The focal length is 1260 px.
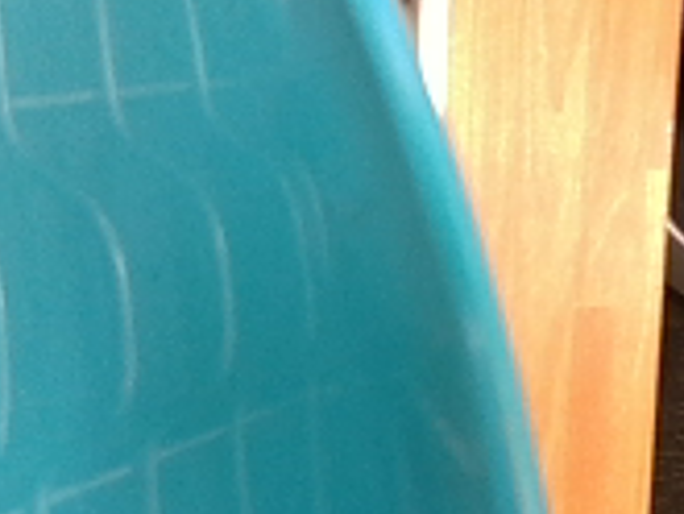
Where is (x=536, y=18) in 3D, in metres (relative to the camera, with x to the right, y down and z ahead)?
(0.057, -0.070, 0.375)

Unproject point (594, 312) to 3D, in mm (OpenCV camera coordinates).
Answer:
(79, 17, 391)

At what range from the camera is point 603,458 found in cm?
39.4

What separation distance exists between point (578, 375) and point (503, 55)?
10.0cm

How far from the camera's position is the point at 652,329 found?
0.403 meters

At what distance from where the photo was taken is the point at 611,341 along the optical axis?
394mm

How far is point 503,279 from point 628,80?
0.251 feet

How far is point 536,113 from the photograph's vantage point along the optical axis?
376mm

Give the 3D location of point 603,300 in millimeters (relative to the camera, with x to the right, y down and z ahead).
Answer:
(82, 13, 392)

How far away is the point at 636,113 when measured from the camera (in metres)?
0.395

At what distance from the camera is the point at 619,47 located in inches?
15.39

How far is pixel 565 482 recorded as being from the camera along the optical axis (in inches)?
15.22

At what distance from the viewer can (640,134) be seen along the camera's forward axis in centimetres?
39.7

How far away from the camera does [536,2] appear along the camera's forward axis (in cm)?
37.4
